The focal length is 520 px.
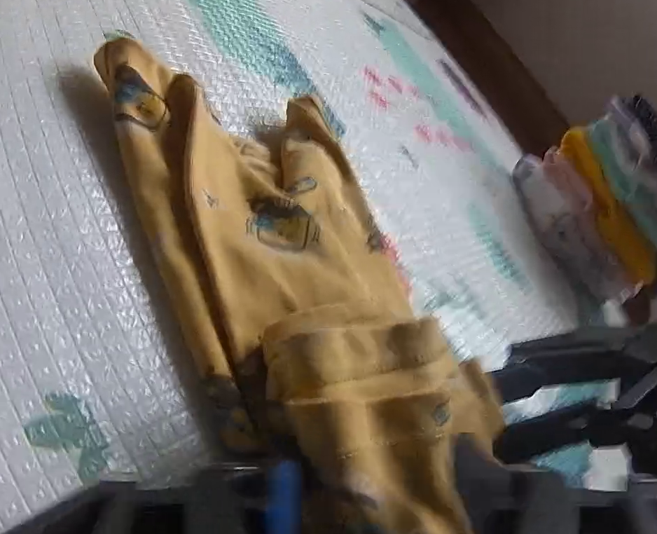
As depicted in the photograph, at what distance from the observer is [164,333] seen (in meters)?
0.157

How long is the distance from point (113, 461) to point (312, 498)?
0.184 ft

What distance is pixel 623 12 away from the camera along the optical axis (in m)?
1.245

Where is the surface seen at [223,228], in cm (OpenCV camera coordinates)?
(-3.6, -1.3, 17.5)

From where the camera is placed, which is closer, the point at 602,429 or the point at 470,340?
the point at 602,429

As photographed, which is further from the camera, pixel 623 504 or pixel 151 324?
pixel 151 324

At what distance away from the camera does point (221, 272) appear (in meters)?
0.165

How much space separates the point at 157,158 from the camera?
0.174 metres

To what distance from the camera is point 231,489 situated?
9.3 cm

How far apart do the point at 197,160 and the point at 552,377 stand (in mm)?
203

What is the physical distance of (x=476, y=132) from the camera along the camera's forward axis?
0.665 m

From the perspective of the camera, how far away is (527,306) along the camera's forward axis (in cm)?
41.7

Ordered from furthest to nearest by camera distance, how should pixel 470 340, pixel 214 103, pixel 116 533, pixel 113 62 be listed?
1. pixel 470 340
2. pixel 214 103
3. pixel 113 62
4. pixel 116 533

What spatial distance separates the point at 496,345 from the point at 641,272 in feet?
1.396

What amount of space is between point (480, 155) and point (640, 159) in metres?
0.208

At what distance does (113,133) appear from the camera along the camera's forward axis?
18.8 centimetres

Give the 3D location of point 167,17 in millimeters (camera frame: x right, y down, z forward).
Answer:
(-95, -146, 268)

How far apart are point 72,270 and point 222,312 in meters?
0.049

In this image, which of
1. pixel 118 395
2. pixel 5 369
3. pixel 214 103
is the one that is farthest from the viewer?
pixel 214 103

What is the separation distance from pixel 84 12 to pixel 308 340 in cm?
20.4

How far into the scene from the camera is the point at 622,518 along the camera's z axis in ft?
0.238

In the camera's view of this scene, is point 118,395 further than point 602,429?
No

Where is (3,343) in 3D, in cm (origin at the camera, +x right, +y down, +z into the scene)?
(-8.6, 1.7, 11.6)
